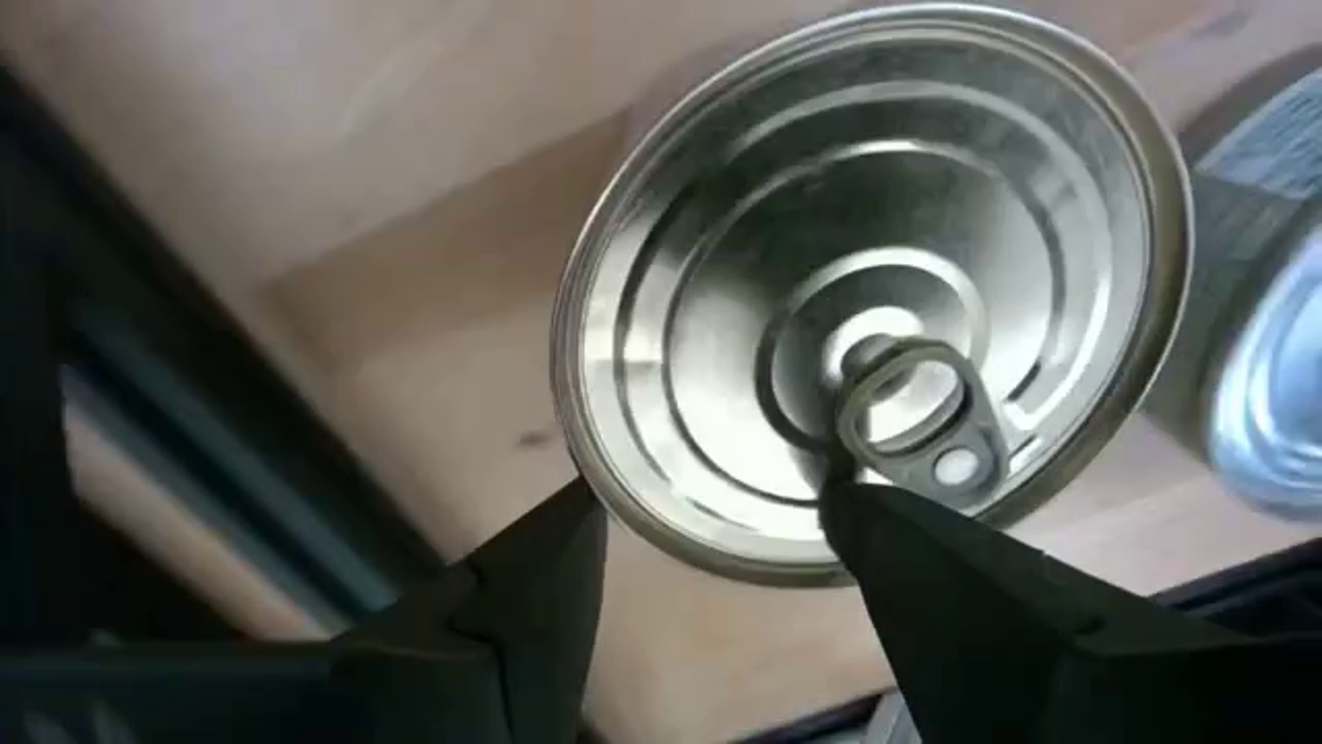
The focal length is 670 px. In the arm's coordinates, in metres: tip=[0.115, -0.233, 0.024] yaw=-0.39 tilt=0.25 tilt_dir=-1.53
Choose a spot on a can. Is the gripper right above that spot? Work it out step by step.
Can: pixel (878, 280)
Spot straight below the gripper: (724, 482)
Error right in the image: about 0.023 m
Error up in the image: about 0.032 m
Image right, in the arm's axes = (cos(yaw), sin(yaw)) = (cos(-0.39), sin(-0.39)) = (0.925, -0.380)
Image up, in the arm's axes = (-sin(yaw), cos(yaw)) = (0.380, 0.925)
Move = error right * image right + error up * image up = 0.023 * (0.925, -0.380) + 0.032 * (0.380, 0.925) = (0.033, 0.021) m
Target = tip + move = (0.115, -0.233) + (0.033, 0.021) = (0.148, -0.212) m
Length of the move = sqrt(0.033^2 + 0.021^2) = 0.039 m
Lined up (within 0.02 m)? 0.039 >= 0.02, so no
